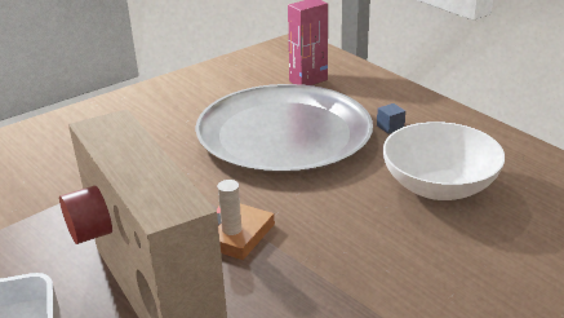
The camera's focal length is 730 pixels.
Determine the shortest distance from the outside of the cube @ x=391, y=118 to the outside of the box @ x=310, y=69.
approximately 14.5 cm
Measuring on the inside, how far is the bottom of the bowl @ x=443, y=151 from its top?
approximately 4.2 cm
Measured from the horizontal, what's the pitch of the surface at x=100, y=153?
approximately 1°
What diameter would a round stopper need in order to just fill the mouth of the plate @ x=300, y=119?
approximately 21.5 cm
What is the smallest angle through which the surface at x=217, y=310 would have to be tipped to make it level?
approximately 90°
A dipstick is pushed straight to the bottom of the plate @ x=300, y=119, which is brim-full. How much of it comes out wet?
approximately 1.4 cm
